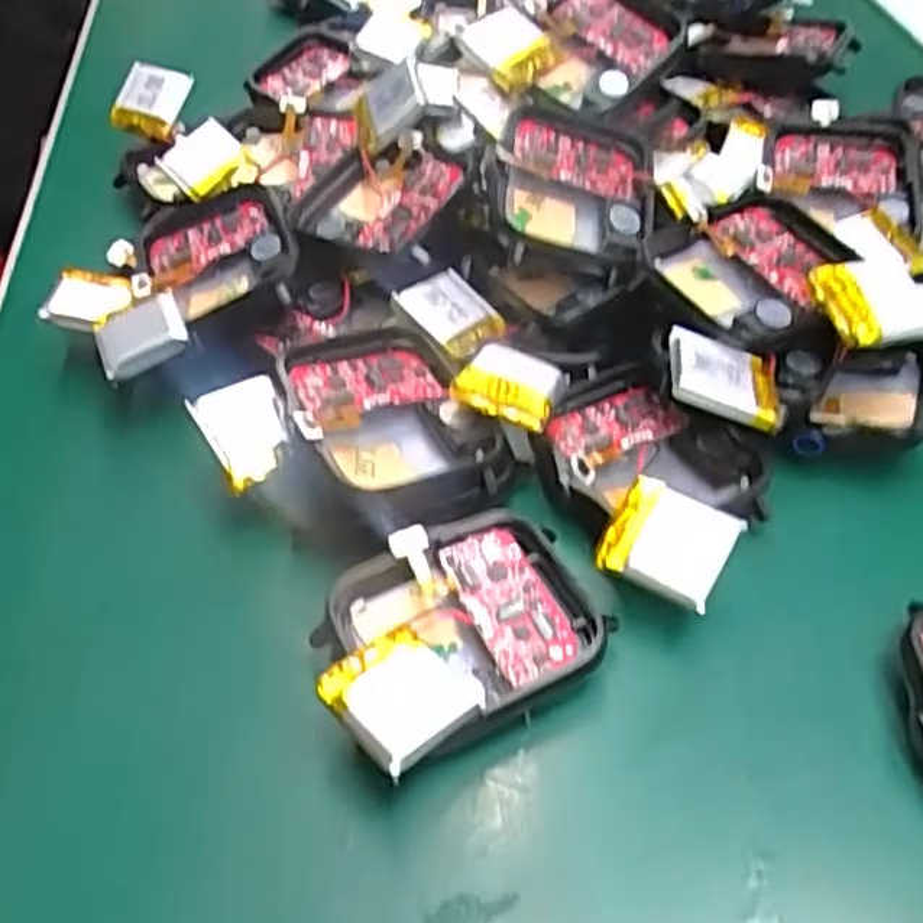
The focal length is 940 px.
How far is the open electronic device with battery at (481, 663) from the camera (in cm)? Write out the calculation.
Endpoints: (327, 709), (550, 537)
Physical span ≈ 4.9 cm
Span in the image = √((550 − 327)² + (709 − 537)²) = 282 px
Distance = focal length × physical span ÷ span in the image = 940 × 4.9 ÷ 282 = 16.3 cm
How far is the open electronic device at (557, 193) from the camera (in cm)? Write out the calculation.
Endpoints: (485, 164), (653, 217)
Physical span ≈ 4.1 cm
Span in the image = √((653 − 485)² + (217 − 164)²) = 176 px
Distance = focal length × physical span ÷ span in the image = 940 × 4.1 ÷ 176 = 21.9 cm
